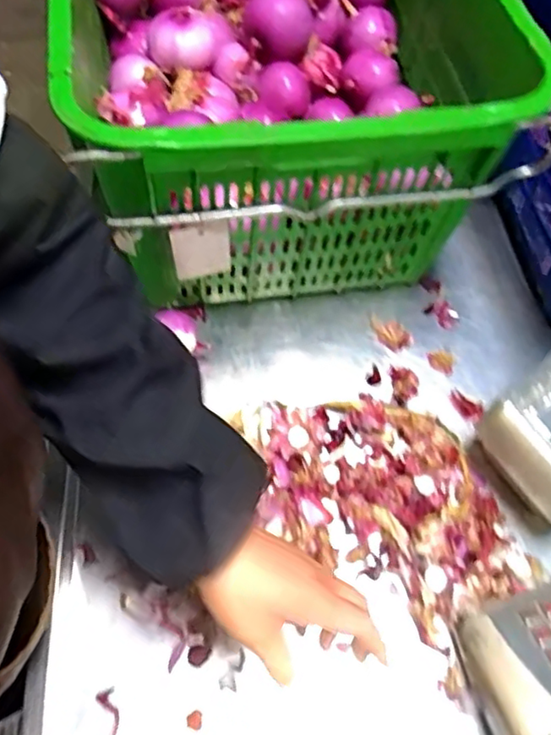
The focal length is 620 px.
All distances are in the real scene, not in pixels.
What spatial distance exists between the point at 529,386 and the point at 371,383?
16.1 centimetres

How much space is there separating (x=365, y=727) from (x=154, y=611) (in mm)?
207

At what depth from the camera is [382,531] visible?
1.990 ft

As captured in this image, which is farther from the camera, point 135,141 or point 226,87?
point 226,87

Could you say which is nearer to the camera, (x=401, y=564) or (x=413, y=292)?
(x=401, y=564)

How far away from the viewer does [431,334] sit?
2.392ft

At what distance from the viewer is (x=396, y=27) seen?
0.744 m

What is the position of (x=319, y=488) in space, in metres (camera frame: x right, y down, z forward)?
(0.042, 0.115, 0.605)

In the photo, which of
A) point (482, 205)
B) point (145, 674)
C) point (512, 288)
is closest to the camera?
point (145, 674)

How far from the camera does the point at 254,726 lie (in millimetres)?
546

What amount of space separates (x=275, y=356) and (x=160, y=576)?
13.95 inches

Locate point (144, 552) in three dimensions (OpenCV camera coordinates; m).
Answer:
(-0.079, 0.110, 0.376)

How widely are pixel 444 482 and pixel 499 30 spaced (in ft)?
1.429

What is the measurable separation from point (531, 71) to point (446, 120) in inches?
4.99

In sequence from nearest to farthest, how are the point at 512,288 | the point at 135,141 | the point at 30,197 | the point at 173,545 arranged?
the point at 30,197 < the point at 173,545 < the point at 135,141 < the point at 512,288

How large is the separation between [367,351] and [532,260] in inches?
9.49

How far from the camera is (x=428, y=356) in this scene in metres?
0.707

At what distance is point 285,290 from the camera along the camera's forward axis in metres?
0.709

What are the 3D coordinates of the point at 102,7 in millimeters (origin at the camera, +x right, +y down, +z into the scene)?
(-205, -427, 703)

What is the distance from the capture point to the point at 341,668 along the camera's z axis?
571 millimetres

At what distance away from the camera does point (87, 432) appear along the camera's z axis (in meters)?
0.372

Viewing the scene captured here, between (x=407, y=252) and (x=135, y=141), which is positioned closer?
(x=135, y=141)

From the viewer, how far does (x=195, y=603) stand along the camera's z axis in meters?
0.577
